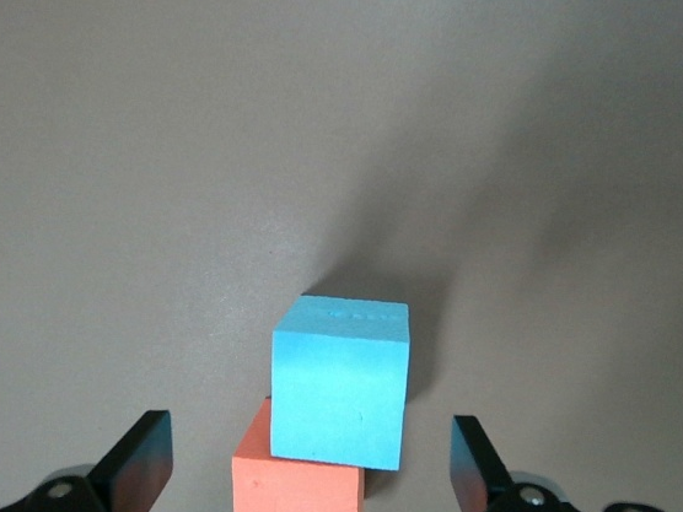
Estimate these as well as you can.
Input: Depth estimate for pixel (81, 125), please. In mm, please. A rough figure will do. Write numbers in words.
Output: two hundred sixty-one millimetres
Input: hey which is further back, pixel (141, 380) or pixel (675, 76)
Output: pixel (141, 380)
Input: depth from camera for pixel (655, 84)
In mm, please. A rough figure will do. Write numbers in words.
Output: two hundred twenty-six millimetres
Input: Which is nearest the camera out of pixel (409, 159) and pixel (483, 461)?
Output: pixel (483, 461)
Input: I'd like the distance from the camera to pixel (575, 289). In mm, please. A rough figure will do. Write numbers in words.
Output: two hundred forty-seven millimetres
